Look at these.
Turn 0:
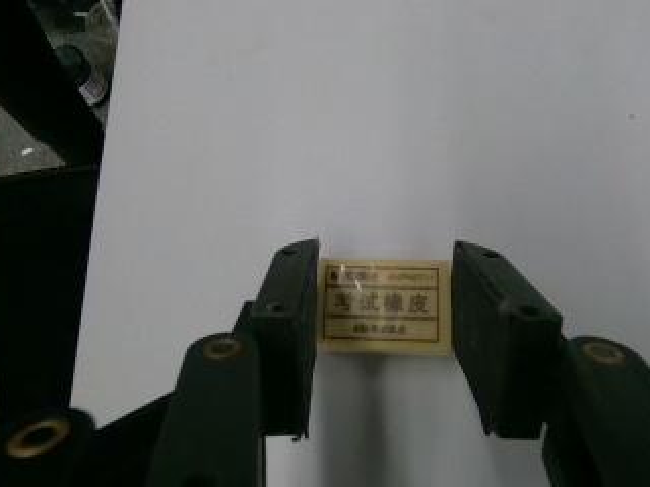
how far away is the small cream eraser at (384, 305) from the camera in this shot ~8.6 centimeters.
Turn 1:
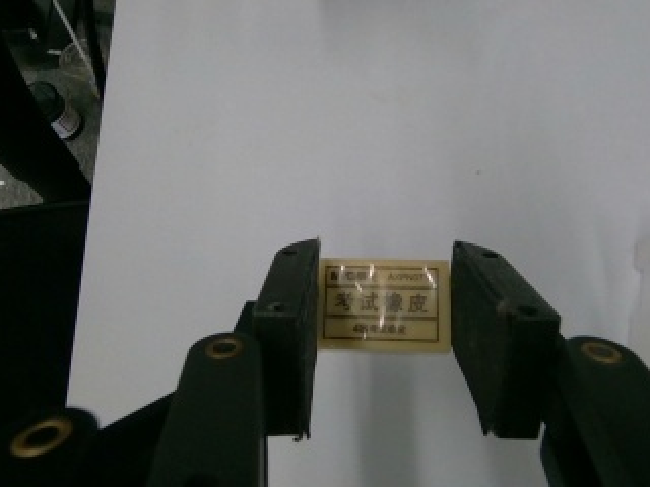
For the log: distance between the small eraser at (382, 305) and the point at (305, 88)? ~13.6 centimeters.
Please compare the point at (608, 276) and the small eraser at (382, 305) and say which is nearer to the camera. The small eraser at (382, 305).
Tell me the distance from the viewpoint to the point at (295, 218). ~17.6 centimeters.
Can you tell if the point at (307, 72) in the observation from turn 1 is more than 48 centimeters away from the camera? No.
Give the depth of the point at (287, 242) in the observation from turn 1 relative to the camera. ~17.3 centimeters.
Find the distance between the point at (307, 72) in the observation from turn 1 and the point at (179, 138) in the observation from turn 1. ~6.4 centimeters.
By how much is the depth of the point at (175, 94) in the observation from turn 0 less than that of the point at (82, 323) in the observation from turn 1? 2.4 centimeters.
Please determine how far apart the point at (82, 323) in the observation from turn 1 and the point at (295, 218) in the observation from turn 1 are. ~9.1 centimeters.
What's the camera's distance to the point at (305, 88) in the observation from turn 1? ~19.5 centimeters.
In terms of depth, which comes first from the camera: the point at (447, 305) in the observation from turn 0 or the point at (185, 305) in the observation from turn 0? The point at (447, 305) in the observation from turn 0.
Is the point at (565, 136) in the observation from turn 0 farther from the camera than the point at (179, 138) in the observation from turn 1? No.
